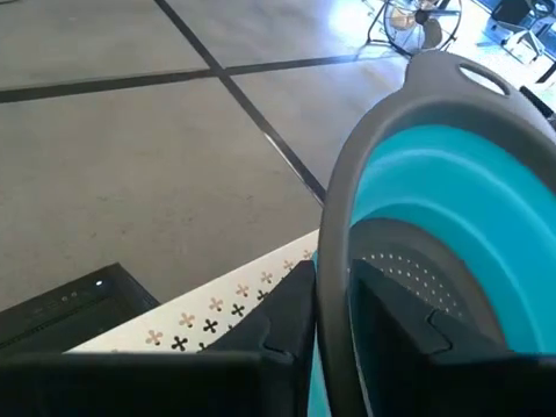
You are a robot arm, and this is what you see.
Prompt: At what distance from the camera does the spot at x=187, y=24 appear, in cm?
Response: Somewhere near 226.2 centimeters.

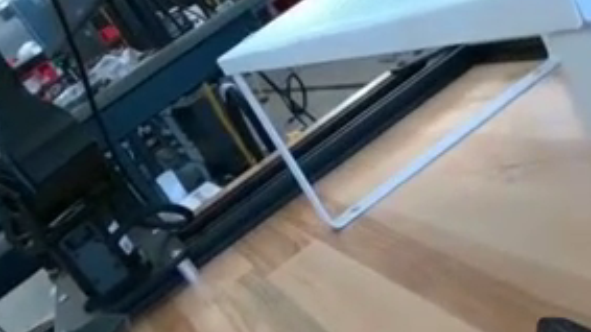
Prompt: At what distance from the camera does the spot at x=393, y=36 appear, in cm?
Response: Somewhere near 21.5 centimeters.

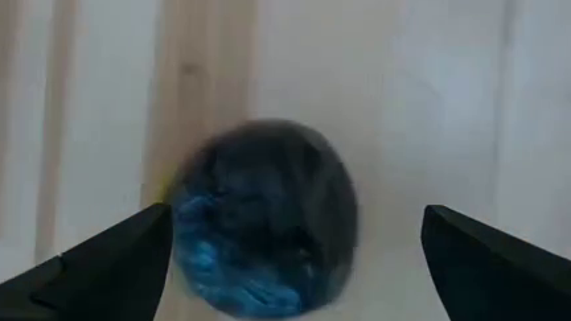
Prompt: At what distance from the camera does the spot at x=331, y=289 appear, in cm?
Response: Somewhere near 12.2 centimeters.

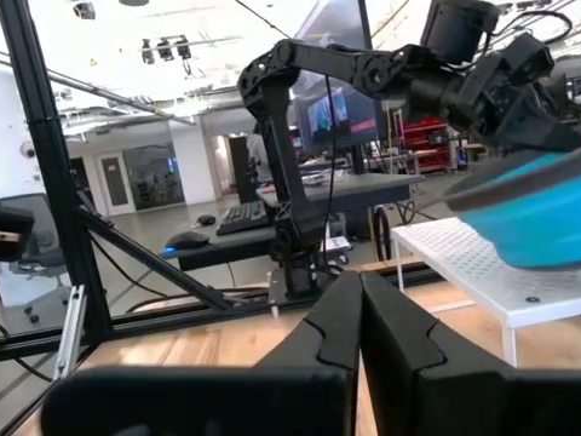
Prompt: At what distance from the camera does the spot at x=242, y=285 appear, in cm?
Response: Somewhere near 88.8 centimeters.

